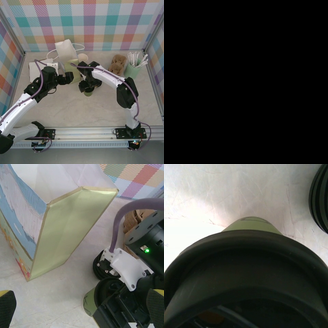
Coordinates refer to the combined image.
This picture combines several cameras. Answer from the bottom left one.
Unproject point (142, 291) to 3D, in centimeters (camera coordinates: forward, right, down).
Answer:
(19.7, 8.8, 6.7)

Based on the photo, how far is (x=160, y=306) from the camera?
7.9cm

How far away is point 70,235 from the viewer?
8.47 inches

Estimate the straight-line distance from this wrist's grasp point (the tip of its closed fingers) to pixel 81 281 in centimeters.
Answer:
29.8

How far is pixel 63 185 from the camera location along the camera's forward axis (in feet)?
0.88

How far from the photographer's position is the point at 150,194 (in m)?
0.77

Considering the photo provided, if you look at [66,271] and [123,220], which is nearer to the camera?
[66,271]

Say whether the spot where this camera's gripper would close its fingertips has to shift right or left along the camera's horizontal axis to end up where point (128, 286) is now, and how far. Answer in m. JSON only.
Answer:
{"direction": "right", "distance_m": 0.073}

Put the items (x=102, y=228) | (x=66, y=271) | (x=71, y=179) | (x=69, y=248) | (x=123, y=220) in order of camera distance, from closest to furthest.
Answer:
(x=71, y=179)
(x=69, y=248)
(x=66, y=271)
(x=102, y=228)
(x=123, y=220)

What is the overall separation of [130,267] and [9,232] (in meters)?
0.24

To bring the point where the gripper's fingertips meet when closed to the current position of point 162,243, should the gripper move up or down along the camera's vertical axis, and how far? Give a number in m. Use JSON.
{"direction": "up", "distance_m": 0.038}

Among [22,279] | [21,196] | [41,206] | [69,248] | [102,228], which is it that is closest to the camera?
[41,206]

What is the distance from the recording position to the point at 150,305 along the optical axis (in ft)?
0.29

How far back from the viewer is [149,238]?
133 millimetres

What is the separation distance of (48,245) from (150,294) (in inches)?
5.81

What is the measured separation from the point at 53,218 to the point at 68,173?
0.14 m

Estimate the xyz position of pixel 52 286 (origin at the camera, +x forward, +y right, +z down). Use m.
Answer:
(0.344, -0.076, 0.104)

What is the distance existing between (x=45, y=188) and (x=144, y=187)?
0.59m

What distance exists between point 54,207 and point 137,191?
71.8 cm

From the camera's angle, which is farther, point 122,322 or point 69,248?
point 69,248

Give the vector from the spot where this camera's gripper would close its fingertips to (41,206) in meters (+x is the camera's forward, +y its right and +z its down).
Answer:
(0.033, -0.038, -0.073)

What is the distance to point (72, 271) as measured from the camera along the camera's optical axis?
1.271ft

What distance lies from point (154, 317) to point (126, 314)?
12.7 centimetres

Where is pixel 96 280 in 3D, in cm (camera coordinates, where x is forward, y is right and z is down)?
(40.4, 4.4, 10.3)

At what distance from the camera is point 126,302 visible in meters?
0.20

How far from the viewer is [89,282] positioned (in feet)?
1.28

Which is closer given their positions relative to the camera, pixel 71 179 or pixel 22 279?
pixel 71 179
